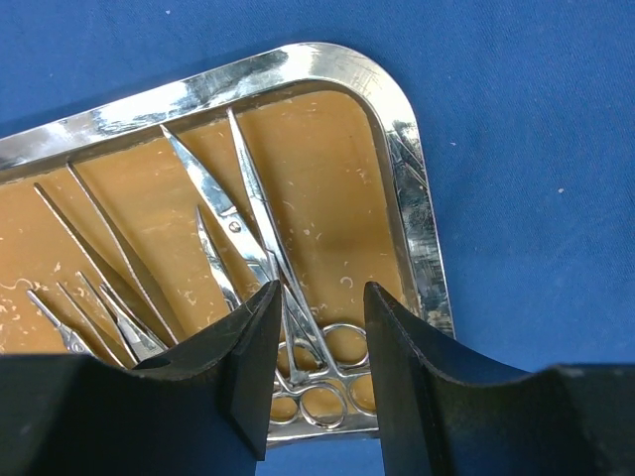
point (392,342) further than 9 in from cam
nope
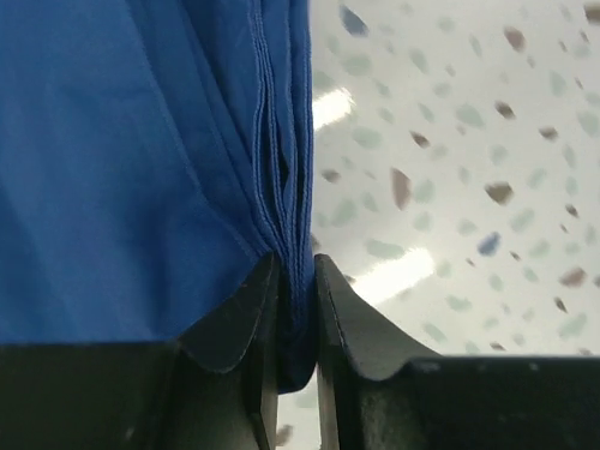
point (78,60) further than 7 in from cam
yep
